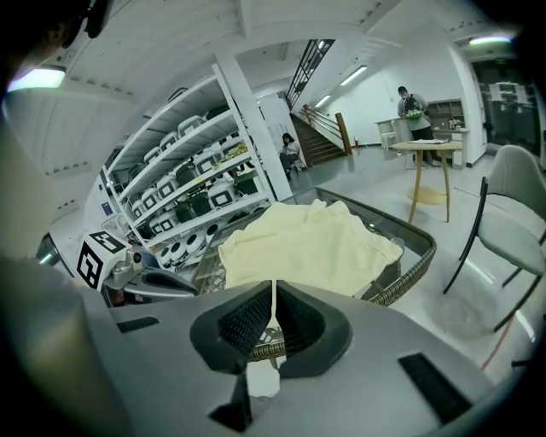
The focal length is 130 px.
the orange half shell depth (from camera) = No orange half shell in this image.
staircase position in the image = column 326, row 142
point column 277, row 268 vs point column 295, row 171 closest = Point column 277, row 268.
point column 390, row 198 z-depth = 135 cm.
